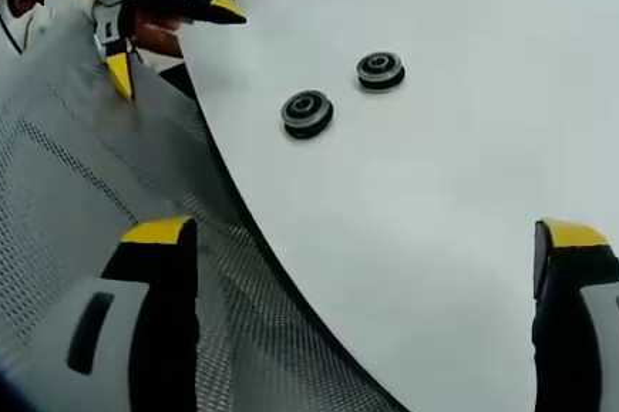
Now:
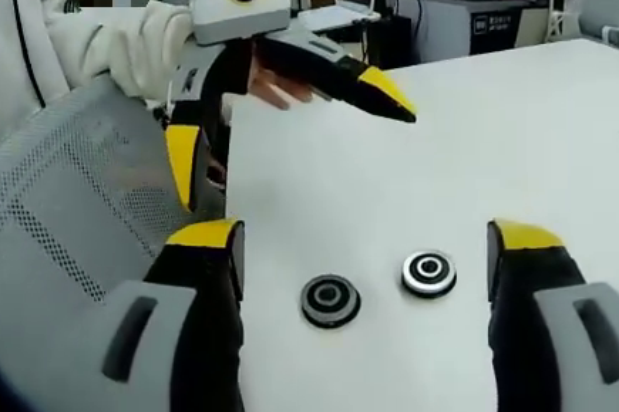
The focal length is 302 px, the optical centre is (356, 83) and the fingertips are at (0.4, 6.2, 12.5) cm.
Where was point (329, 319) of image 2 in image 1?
[309, 122]
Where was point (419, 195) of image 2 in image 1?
[355, 32]
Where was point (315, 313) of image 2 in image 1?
[295, 121]
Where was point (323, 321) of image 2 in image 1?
[305, 127]
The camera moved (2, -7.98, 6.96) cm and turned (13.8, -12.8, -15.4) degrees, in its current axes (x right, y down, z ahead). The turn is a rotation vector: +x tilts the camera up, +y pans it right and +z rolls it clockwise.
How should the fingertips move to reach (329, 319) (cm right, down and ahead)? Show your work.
Match in image 1: (309, 122)
Lens distortion: too large to triangulate
Depth ~ 15.9 cm
Right of the camera ~ -1.8 cm
Down from the camera ~ 16.1 cm
From the fingertips = (right, down, depth) - fingertips = (-1.8, 16.1, 15.9) - (0.4, 6.2, 12.5) = (-2.2, 9.9, 3.4) cm
Between the fingers? no
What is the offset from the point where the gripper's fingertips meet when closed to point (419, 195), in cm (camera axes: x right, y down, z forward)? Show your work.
Match in image 1: (355, 32)
Lens distortion: too large to triangulate
Depth ~ 30.1 cm
Right of the camera ~ 6.6 cm
Down from the camera ~ 11.9 cm
From the fingertips = (right, down, depth) - fingertips = (6.6, 11.9, 30.1) - (0.4, 6.2, 12.5) = (6.2, 5.7, 17.6) cm
Between the fingers? no
